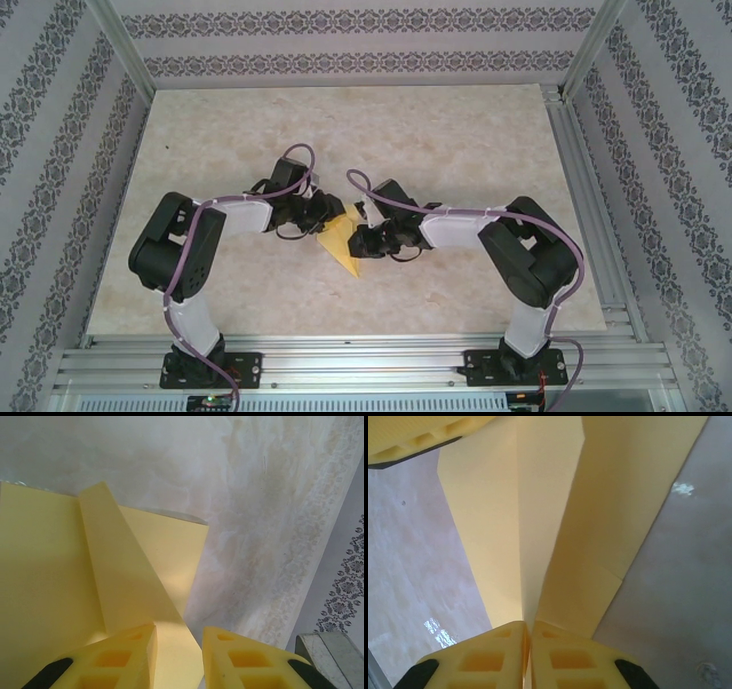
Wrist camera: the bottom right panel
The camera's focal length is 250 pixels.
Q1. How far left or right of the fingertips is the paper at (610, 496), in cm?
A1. 2.7 cm right

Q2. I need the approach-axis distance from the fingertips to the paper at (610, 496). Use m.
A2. about 0.012 m

